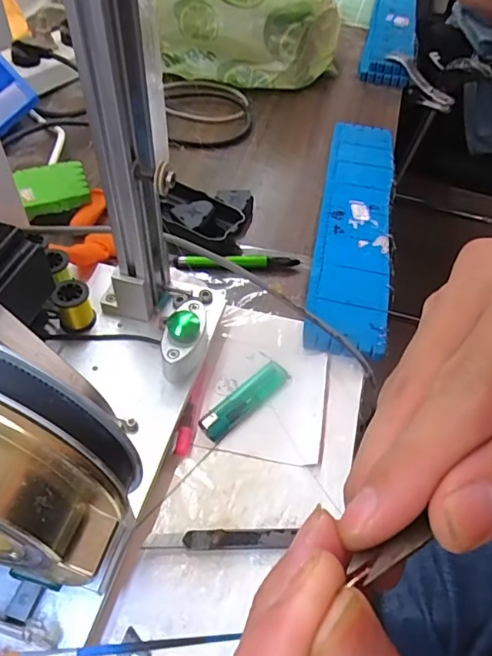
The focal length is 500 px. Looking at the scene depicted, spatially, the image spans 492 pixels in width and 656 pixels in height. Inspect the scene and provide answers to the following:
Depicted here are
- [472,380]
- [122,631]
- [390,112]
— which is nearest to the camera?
[472,380]

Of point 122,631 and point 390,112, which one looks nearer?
point 122,631

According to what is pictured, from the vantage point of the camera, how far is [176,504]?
1.072 ft

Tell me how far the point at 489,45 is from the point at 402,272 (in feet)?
2.565

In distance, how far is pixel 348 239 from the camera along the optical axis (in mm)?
491

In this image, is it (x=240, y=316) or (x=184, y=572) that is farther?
(x=240, y=316)

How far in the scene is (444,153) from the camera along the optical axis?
976 mm

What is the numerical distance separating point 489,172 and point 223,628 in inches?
39.57

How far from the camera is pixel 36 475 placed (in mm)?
156

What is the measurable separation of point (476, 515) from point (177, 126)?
611 mm

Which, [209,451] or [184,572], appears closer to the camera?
[184,572]

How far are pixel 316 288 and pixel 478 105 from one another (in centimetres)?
68.7

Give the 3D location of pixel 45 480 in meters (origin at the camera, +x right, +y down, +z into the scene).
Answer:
(-0.063, 0.048, 0.158)

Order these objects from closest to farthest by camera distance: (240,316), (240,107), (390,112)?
1. (240,316)
2. (240,107)
3. (390,112)

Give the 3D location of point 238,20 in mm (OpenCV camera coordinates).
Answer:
(-10, -391, 650)

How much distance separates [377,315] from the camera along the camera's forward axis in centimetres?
42.8

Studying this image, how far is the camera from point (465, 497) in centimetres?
10.6

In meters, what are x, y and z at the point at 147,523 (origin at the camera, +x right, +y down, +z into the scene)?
(-0.063, 0.124, 0.317)

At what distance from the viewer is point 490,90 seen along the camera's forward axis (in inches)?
34.07

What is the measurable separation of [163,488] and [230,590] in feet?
0.251

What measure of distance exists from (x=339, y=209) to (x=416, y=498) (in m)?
0.445

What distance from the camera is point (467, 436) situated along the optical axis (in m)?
0.111

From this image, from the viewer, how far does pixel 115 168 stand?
0.995ft
